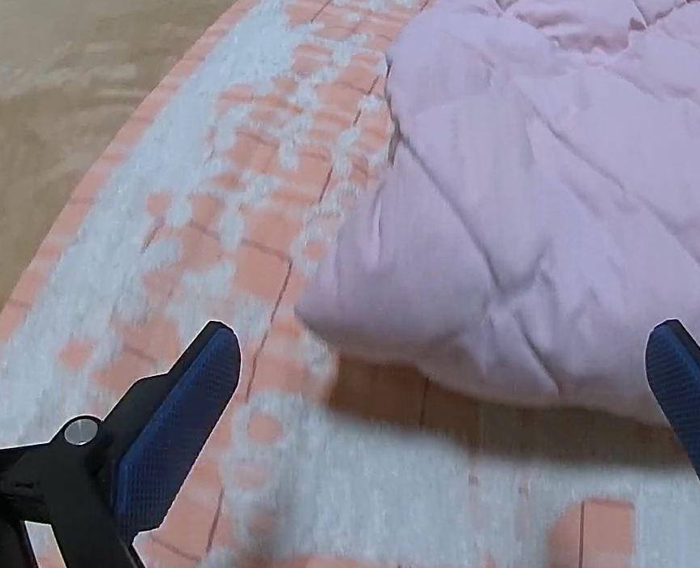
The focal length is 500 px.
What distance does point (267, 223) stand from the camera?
265 mm

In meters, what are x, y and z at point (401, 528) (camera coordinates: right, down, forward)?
(0.017, 0.104, 0.191)

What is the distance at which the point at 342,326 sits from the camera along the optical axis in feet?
0.552

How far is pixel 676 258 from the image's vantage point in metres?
0.151

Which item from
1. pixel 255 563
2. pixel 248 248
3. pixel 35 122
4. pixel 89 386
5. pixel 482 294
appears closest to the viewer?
pixel 482 294

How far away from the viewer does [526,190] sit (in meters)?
0.159

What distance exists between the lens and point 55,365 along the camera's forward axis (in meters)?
0.210

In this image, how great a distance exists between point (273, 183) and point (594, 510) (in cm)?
23.8

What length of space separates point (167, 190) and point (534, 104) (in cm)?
20.4

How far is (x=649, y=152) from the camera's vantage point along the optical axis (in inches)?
6.69

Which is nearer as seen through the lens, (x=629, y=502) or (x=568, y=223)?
(x=568, y=223)

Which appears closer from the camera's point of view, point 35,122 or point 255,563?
point 255,563

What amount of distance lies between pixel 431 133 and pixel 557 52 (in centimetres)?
11.2

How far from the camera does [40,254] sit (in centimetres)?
24.7

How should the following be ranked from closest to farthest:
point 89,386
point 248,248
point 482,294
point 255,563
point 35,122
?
point 482,294, point 255,563, point 89,386, point 248,248, point 35,122

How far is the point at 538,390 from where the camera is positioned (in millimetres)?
161

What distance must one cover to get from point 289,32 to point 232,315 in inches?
10.06

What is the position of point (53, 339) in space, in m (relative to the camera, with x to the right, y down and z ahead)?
(-0.149, 0.034, 0.218)

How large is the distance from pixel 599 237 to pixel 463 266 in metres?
0.050

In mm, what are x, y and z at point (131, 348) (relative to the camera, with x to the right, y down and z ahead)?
(-103, 34, 220)

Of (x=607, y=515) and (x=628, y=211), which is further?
(x=607, y=515)

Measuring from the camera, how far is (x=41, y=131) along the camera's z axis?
303mm

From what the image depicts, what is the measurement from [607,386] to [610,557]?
0.316 ft
